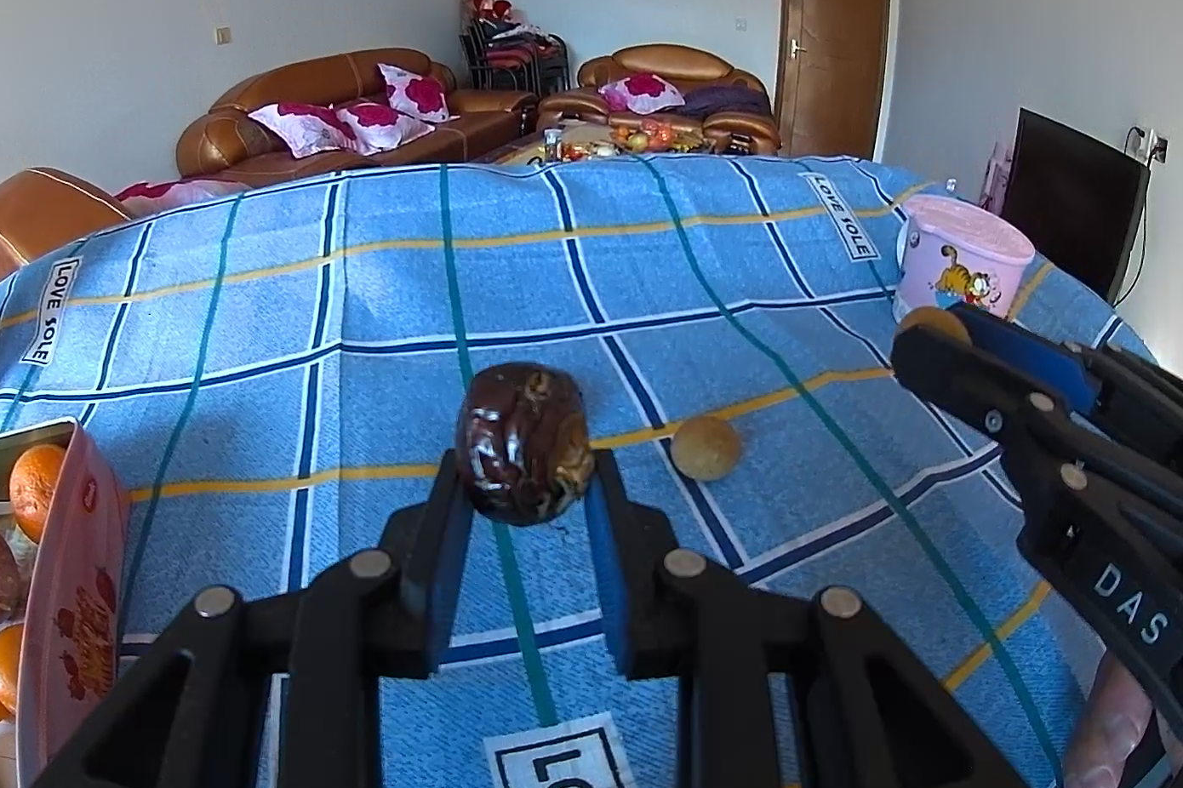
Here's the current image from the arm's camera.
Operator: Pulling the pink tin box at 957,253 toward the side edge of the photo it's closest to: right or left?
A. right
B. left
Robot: A
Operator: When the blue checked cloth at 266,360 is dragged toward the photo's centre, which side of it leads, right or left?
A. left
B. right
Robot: B
